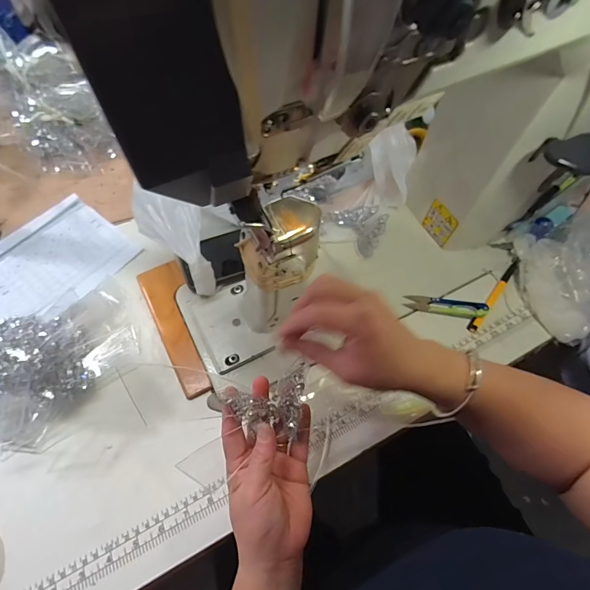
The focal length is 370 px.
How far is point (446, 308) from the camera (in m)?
0.484
